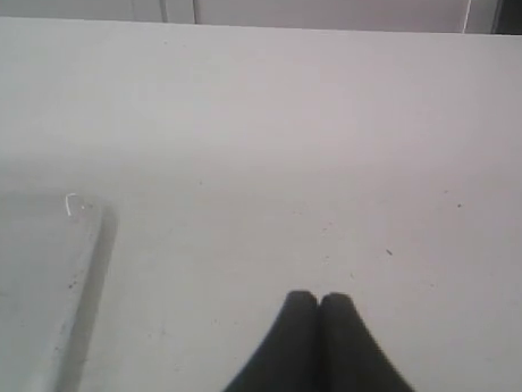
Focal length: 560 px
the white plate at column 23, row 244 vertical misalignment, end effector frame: down by 9.2 centimetres
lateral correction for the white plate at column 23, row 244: left by 18.9 centimetres
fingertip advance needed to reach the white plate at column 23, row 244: 23.1 centimetres
